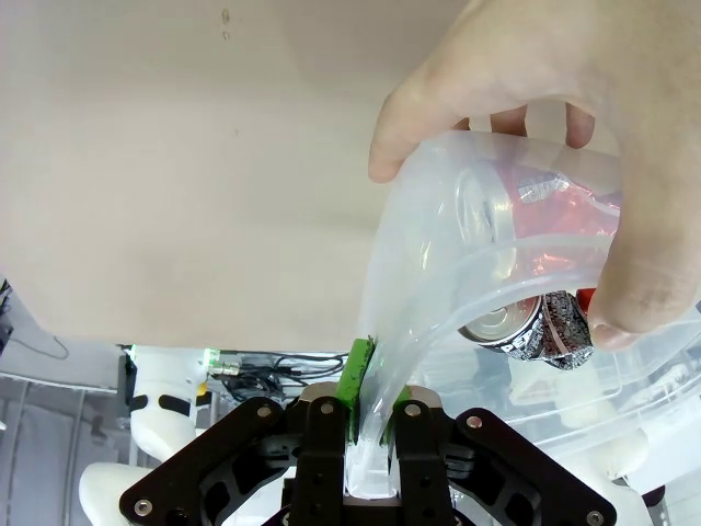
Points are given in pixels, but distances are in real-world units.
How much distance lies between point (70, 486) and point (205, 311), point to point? 328.7 cm.
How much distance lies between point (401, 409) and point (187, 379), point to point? 59.7 cm.
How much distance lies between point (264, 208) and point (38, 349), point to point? 283.8 cm.
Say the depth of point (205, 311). 45.1 cm.
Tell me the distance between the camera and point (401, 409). 11.7 cm.
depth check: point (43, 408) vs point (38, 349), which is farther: Point (43, 408).
